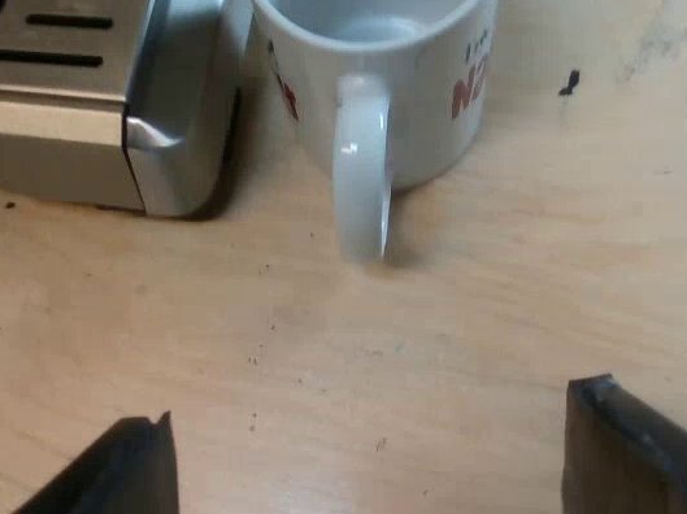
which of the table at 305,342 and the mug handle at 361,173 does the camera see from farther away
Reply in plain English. In this photo, of the table at 305,342 and the mug handle at 361,173, the more distant one is the table.
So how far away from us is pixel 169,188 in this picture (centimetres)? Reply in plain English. In this image, the depth of pixel 169,188 is roughly 29.6 centimeters.
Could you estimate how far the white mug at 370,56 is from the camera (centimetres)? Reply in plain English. The white mug at 370,56 sits 23.5 centimeters from the camera.
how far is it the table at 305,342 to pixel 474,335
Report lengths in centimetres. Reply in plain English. A string stretched from the table at 305,342 to pixel 474,335 would measure 6.5 centimeters.
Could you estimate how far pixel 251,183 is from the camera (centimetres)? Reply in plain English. In camera coordinates, pixel 251,183 has a depth of 33.0 centimeters.
